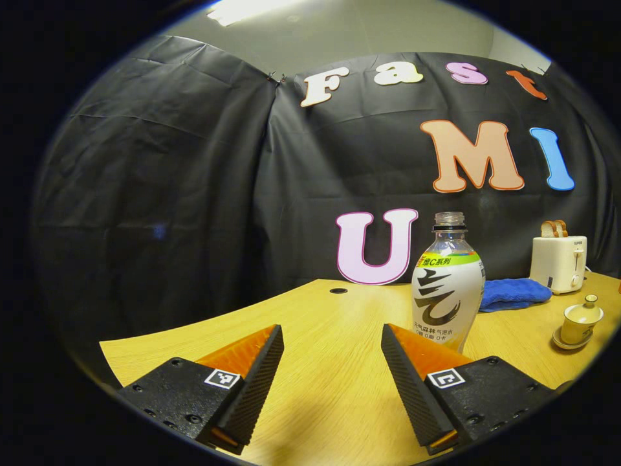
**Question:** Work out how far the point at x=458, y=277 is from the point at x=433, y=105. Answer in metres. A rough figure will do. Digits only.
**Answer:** 0.87

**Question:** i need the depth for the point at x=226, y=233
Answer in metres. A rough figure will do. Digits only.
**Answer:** 0.77

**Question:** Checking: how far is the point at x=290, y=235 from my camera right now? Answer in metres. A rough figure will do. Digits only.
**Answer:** 0.88

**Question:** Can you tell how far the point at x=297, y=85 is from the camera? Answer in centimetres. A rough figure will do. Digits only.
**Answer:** 96

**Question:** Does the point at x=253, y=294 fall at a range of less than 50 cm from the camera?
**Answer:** No.

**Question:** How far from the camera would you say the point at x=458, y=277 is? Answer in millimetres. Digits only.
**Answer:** 131

